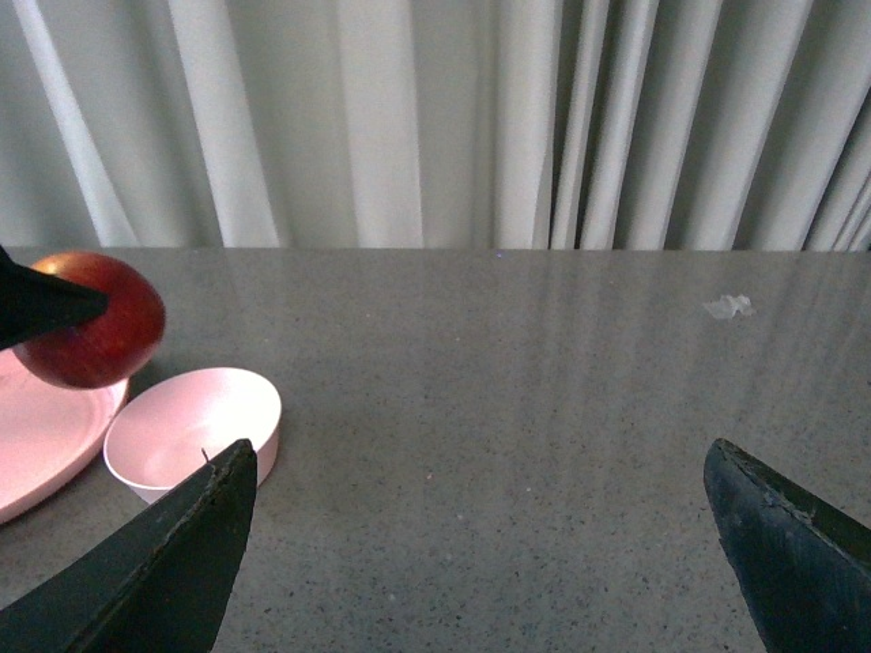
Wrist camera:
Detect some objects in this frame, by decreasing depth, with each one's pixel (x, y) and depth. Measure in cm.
1. pink plate: [48, 433]; 42.7 cm
2. pink plate: [169, 431]; 41.4 cm

